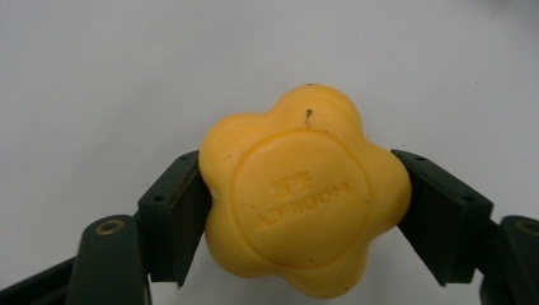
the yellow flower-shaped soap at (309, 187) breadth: 5.1 centimeters.
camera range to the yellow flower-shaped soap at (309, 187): 6.9 centimeters.
